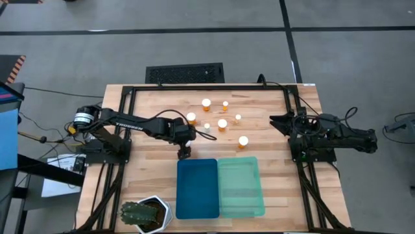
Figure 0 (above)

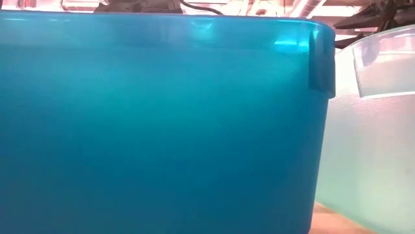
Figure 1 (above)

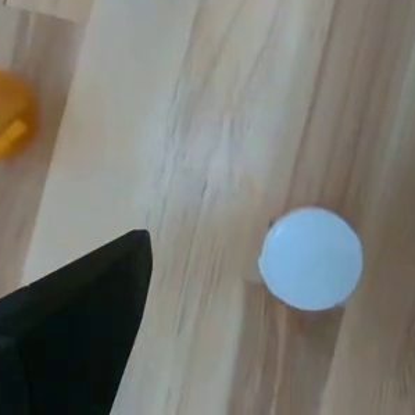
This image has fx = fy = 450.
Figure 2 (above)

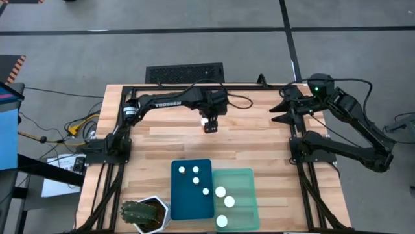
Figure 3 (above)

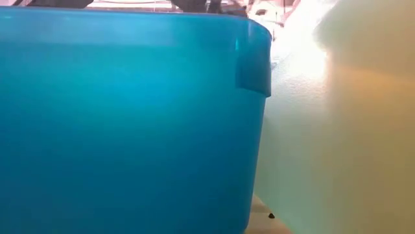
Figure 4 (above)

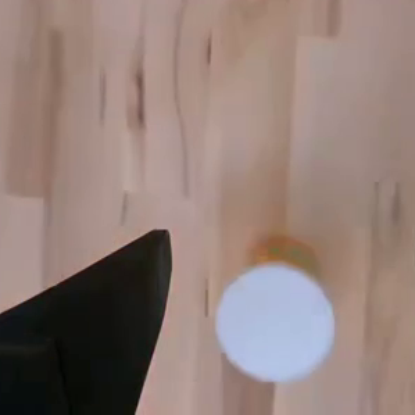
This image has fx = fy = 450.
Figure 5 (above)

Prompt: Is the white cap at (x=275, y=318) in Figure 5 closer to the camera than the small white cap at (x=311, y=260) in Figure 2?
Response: No

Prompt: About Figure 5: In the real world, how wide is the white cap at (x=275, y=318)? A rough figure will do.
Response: 4 centimeters

